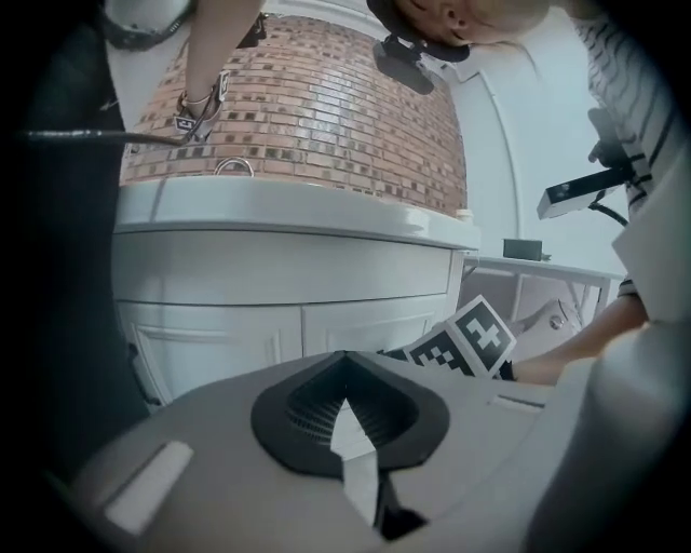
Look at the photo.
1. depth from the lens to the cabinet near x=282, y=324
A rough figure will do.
20 cm
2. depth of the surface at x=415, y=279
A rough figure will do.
27 cm
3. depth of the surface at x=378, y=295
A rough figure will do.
24 cm
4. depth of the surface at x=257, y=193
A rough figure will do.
14 cm
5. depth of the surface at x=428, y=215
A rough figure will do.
21 cm
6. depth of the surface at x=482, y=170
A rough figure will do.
89 cm
